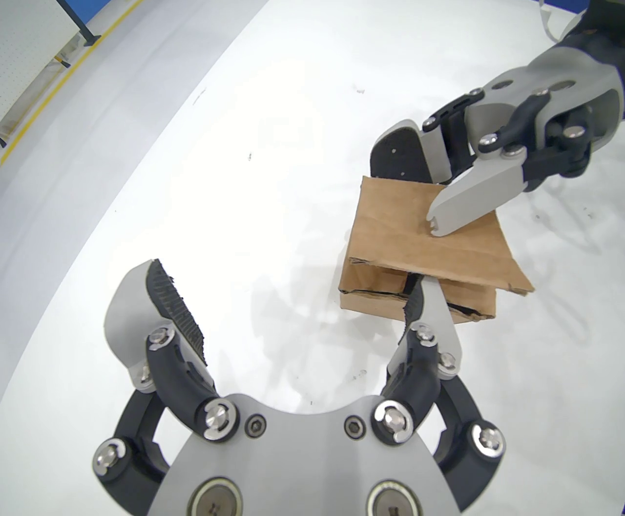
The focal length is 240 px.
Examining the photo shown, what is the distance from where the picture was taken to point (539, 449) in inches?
6.27

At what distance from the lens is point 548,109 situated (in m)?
0.094

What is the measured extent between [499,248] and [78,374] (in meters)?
0.377

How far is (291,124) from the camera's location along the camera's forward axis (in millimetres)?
284

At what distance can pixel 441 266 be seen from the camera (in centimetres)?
10.0

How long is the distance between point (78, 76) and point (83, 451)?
2673mm

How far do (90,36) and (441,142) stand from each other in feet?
10.175

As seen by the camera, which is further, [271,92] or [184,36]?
[184,36]

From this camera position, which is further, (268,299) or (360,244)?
(268,299)

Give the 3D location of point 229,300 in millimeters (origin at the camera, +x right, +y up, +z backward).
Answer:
(-74, -37, -232)

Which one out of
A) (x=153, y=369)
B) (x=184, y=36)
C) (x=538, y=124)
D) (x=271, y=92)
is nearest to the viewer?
(x=153, y=369)

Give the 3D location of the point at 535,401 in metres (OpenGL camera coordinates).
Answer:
(0.185, -0.110, -0.169)

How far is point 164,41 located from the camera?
1550mm

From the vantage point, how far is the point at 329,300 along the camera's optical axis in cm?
21.7

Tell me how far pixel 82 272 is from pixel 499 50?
1.961ft

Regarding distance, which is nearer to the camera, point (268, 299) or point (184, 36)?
point (268, 299)

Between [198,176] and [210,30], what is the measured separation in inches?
78.39

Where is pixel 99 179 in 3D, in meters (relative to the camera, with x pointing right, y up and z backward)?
(-1.146, 0.470, -1.253)

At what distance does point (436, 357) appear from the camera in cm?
7.2

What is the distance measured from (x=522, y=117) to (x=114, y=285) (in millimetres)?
364

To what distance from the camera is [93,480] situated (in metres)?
0.199

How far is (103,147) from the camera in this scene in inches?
52.19

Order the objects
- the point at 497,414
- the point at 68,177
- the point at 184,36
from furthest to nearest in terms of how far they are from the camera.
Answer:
the point at 184,36 > the point at 68,177 > the point at 497,414
